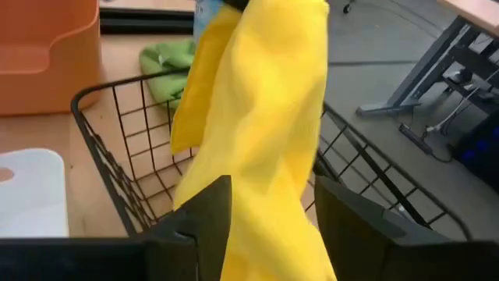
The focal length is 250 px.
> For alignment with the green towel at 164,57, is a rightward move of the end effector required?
No
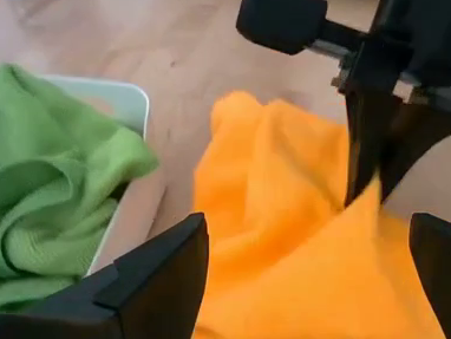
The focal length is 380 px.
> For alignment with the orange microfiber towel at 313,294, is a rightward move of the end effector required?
Yes
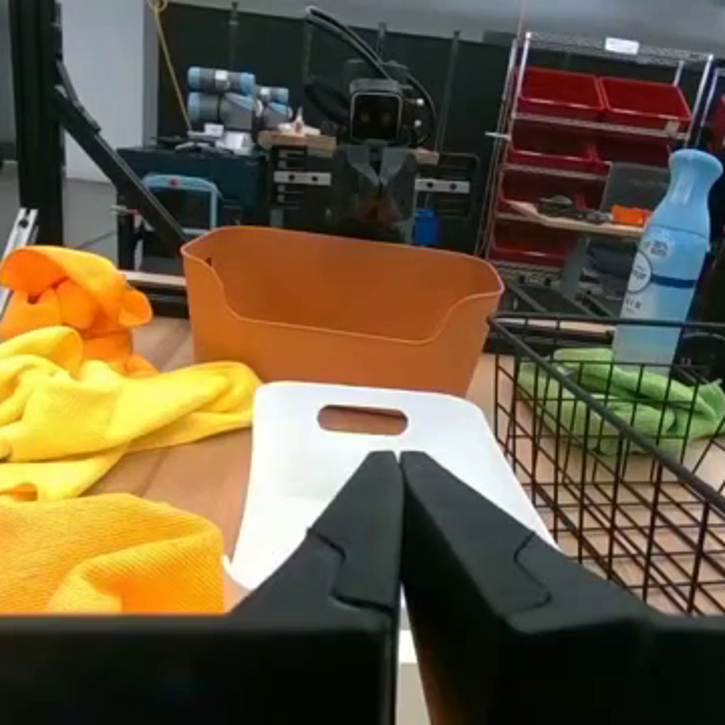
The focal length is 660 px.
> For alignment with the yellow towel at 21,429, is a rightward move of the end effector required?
No
